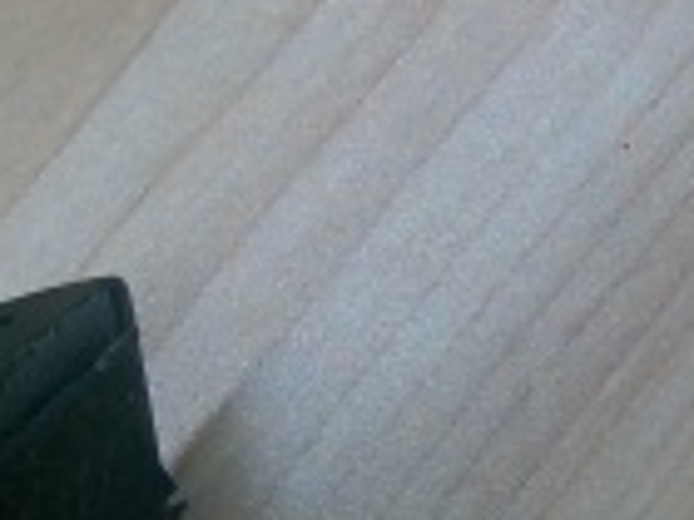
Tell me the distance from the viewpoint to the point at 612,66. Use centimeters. 11.1
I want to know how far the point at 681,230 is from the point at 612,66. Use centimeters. 2.1
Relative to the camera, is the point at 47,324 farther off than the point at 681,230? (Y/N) N
